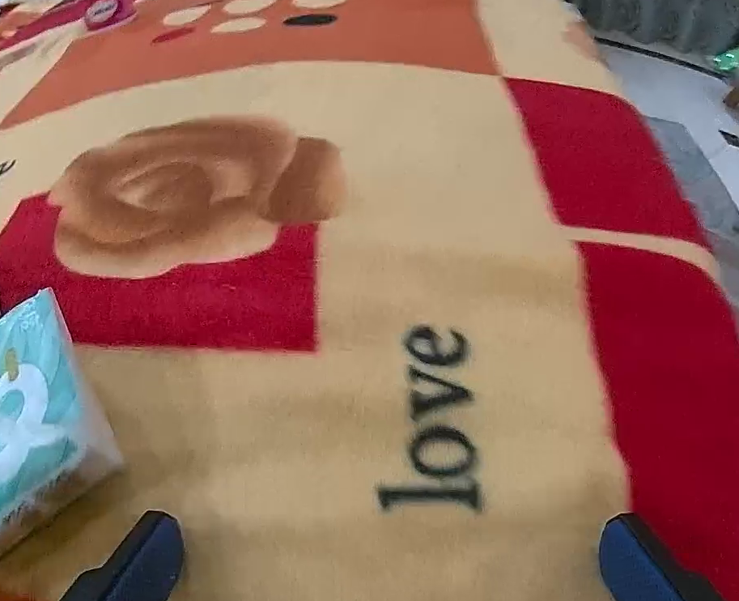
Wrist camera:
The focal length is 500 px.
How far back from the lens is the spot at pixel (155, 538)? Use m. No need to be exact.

I'd say 0.09 metres.

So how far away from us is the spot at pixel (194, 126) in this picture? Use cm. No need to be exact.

22 centimetres, roughly.

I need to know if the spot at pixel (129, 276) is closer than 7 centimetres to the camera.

no

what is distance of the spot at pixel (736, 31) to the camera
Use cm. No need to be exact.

That's 150 centimetres.

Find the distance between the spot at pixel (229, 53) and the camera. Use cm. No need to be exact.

I'd estimate 28 centimetres.

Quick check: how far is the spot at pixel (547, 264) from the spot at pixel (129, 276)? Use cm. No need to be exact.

That's roughly 14 centimetres.

